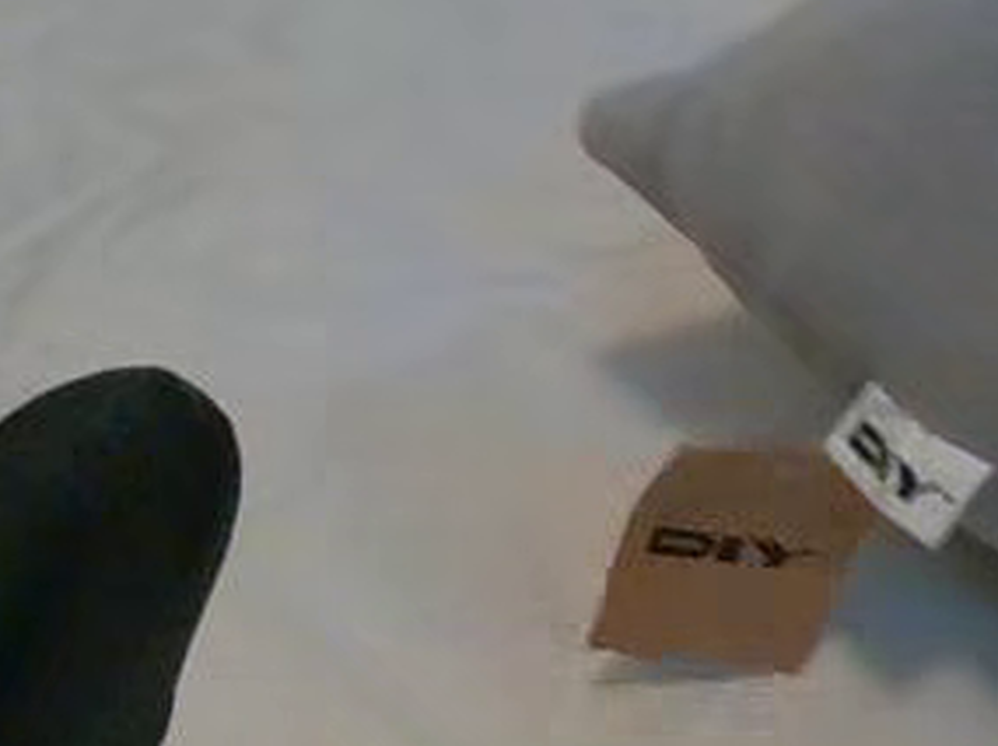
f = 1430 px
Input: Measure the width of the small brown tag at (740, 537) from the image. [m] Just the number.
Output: 0.04
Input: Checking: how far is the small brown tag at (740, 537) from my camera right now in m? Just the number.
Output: 0.25
